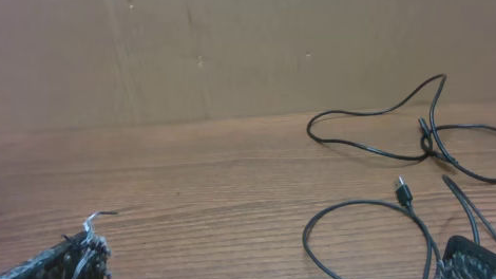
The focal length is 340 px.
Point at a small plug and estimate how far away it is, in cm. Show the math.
Pixel: (403, 194)
Edges: (398, 178), (408, 207)
Apparent span = sqrt((408 - 398)^2 + (207 - 178)^2) = 31 px
Real span ≈ 3.5 cm
Distance = focal length * real span / apparent span = 340 * 3.5 / 31 = 38.4 cm
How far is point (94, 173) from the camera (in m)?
0.511
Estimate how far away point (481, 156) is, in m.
0.441
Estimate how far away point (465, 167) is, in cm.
42.6
